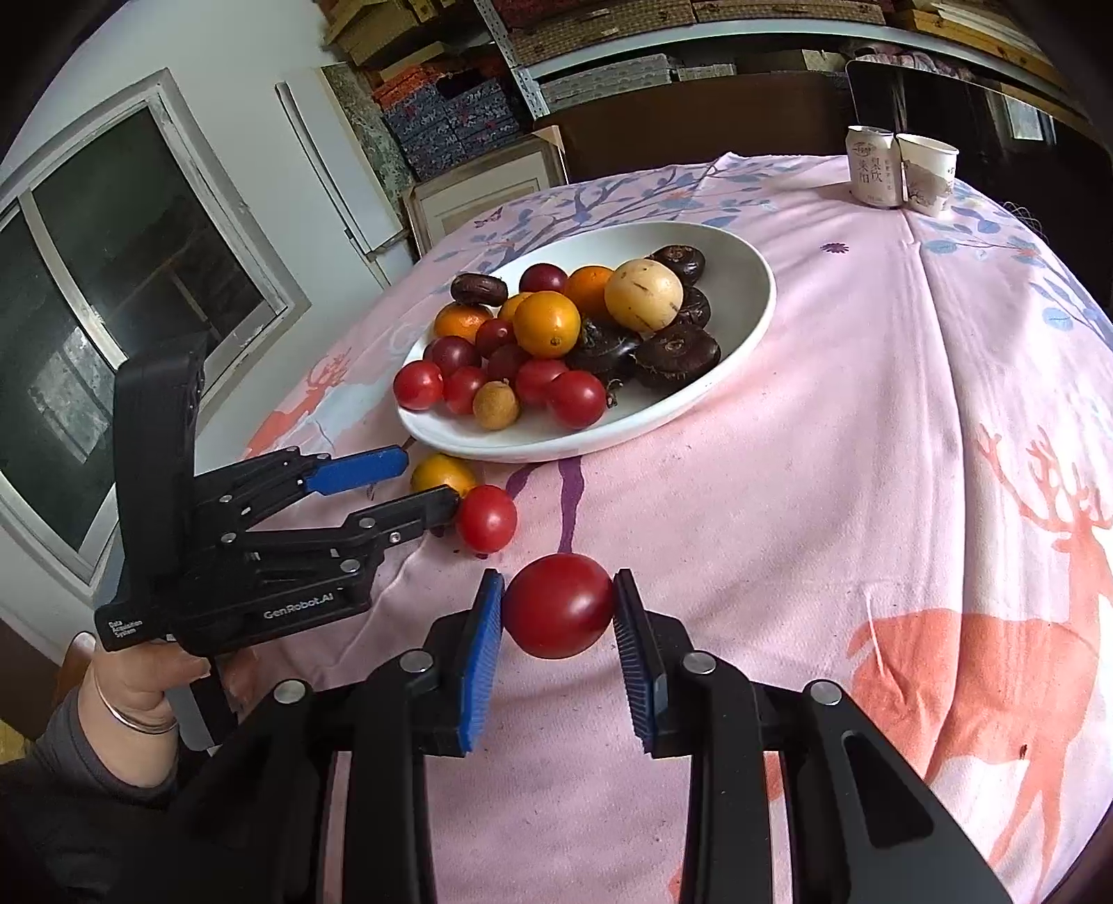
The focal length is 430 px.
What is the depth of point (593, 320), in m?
0.229
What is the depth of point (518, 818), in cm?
11.5
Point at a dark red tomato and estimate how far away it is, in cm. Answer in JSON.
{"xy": [557, 606], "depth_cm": 11.1}
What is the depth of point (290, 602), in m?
0.121
